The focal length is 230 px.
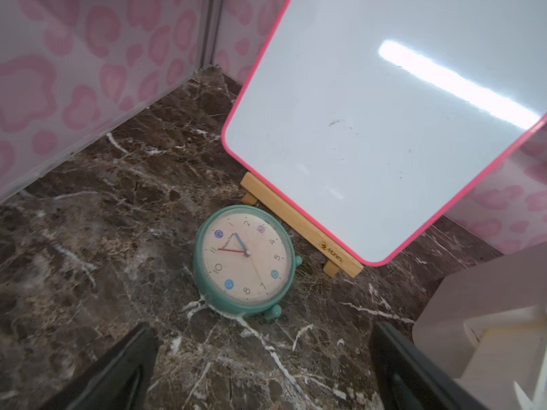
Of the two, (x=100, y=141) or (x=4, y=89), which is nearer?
(x=4, y=89)

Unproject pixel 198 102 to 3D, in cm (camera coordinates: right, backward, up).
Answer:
(-14.4, -43.2, 18.4)

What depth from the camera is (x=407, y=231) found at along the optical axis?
0.905ft

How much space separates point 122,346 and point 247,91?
26.9 centimetres

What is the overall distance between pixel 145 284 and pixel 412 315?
0.381 metres

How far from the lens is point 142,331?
0.081 m

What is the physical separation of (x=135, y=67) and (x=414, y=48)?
1.309 ft

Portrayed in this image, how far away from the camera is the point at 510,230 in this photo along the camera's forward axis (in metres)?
0.558

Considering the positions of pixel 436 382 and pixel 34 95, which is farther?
pixel 34 95

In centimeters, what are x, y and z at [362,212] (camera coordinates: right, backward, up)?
(10.5, -27.8, -0.8)

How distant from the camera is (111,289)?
22.9 centimetres

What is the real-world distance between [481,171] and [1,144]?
52.0 cm

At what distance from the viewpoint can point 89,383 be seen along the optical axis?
60mm

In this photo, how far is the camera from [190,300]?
9.95 inches

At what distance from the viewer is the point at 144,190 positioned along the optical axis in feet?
0.977

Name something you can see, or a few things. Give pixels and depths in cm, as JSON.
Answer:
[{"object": "green clock", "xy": [244, 258], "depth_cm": 27.1}]

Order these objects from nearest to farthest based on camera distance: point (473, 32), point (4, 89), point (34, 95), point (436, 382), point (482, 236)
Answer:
1. point (436, 382)
2. point (473, 32)
3. point (4, 89)
4. point (34, 95)
5. point (482, 236)

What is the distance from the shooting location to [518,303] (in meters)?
0.261
